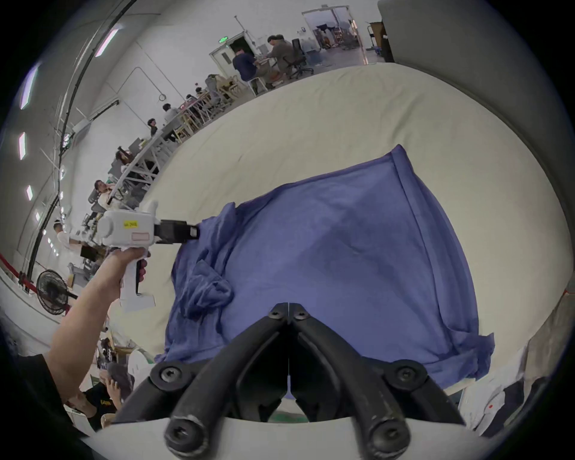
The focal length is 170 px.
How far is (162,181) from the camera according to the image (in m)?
0.871

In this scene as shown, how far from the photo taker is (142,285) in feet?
1.398

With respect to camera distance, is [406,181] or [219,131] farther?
[219,131]

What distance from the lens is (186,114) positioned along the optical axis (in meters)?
3.519

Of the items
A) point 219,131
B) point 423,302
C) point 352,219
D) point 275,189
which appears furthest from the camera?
point 219,131

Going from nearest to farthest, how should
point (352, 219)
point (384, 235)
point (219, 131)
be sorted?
point (384, 235)
point (352, 219)
point (219, 131)

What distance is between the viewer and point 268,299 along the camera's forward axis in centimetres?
24.0

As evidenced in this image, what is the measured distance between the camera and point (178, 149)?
46.00 inches

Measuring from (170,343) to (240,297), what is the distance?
0.217 meters

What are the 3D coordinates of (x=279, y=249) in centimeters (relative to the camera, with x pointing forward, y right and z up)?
(27.4, -1.3, -3.2)

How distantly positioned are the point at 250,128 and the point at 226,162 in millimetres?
225

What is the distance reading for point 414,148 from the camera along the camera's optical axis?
0.259m

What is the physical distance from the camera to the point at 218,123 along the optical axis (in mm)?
972

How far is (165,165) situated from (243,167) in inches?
44.85

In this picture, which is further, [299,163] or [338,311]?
[299,163]

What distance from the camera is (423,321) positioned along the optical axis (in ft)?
0.468

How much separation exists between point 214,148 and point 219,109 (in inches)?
175.65

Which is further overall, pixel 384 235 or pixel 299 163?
pixel 299 163

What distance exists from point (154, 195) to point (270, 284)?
1007mm

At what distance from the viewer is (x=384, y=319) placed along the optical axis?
16.7cm

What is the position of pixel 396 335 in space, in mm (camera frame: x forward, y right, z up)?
(151, 130, -125)

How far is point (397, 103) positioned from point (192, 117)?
5523mm

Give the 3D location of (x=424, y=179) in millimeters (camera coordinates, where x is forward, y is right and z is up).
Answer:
(224, 237, 88)
